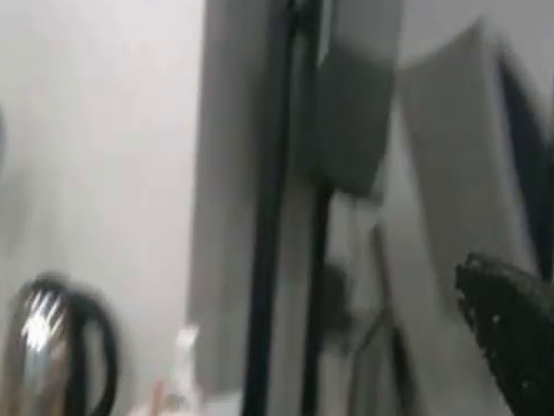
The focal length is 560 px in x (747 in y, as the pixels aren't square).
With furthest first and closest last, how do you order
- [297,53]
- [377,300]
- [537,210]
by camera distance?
[377,300], [537,210], [297,53]

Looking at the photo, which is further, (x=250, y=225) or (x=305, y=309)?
(x=305, y=309)

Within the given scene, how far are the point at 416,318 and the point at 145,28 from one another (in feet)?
7.739

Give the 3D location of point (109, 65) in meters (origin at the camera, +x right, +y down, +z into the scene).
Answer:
(-0.299, -0.190, 0.966)

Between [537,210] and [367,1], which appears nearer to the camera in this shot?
[367,1]

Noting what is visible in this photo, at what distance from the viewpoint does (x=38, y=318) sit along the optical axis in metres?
0.847

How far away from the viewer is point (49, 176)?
0.993m

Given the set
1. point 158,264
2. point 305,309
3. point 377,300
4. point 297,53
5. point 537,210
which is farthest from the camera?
point 377,300

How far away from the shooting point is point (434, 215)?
6.582 ft

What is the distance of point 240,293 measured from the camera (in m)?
1.090

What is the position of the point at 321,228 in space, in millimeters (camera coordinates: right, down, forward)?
(111, 41, 1515)

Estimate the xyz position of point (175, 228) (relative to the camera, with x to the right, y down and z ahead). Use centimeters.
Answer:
(-17.4, 2.5, 93.1)

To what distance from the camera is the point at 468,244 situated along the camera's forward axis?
188.4 centimetres

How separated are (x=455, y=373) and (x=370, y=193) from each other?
178.4 cm

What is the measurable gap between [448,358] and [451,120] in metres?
1.435

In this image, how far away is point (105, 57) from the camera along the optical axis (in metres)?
0.968

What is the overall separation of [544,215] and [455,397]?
1.362 meters

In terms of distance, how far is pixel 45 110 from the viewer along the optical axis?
0.997 metres

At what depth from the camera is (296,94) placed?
1101mm

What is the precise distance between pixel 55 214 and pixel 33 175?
75 mm

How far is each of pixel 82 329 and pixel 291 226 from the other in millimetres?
596

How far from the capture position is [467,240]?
73.91 inches
